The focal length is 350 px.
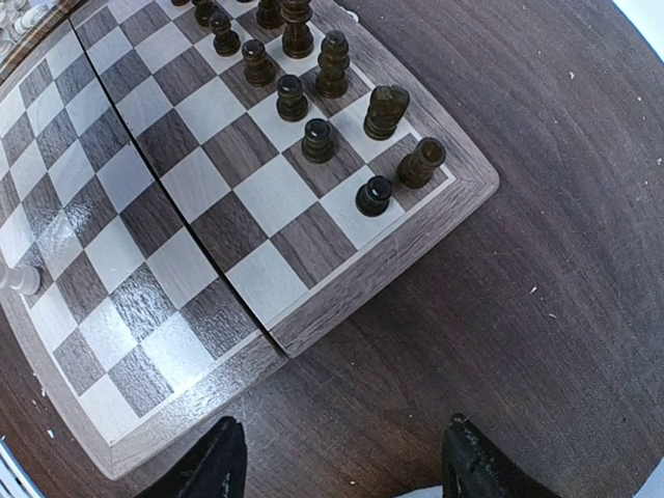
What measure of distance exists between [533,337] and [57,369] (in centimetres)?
28.9

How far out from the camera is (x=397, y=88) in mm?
135

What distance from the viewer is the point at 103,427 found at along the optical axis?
0.151 metres

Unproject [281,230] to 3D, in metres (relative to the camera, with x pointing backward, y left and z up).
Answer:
(-0.165, 0.026, 0.007)

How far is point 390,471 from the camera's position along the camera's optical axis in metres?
0.181

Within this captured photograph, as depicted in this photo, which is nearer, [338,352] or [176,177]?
[176,177]

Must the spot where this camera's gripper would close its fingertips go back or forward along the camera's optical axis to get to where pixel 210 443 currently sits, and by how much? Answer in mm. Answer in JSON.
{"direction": "back", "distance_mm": 18}

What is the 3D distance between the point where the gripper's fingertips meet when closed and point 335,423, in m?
0.101

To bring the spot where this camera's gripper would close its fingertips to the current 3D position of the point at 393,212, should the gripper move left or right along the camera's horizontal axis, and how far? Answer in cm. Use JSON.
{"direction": "right", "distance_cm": 2.5}

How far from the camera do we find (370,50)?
0.177m

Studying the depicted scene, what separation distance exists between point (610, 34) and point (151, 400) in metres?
0.458

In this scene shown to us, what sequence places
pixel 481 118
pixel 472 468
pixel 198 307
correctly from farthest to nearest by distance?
pixel 481 118, pixel 198 307, pixel 472 468

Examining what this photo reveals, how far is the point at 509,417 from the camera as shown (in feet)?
0.613

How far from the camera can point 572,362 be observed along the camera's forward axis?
19.2cm

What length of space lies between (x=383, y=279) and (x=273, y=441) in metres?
0.114

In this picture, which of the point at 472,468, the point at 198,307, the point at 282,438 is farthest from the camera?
the point at 282,438

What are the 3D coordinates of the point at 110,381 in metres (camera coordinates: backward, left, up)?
(-0.154, 0.123, -0.073)

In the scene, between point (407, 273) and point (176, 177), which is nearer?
point (176, 177)

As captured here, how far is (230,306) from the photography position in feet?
0.526

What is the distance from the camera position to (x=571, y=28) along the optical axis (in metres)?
0.217

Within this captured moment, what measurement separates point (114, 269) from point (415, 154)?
15.9 cm

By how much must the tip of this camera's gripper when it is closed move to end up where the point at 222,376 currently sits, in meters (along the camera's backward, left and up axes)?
(-0.065, 0.057, -0.008)

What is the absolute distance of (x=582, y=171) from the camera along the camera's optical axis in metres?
0.204

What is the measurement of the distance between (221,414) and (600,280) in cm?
26.0

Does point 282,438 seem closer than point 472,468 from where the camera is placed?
No

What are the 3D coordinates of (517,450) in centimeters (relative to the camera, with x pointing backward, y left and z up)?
(-18.5, -11.9, -13.5)

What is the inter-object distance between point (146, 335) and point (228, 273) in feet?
0.183
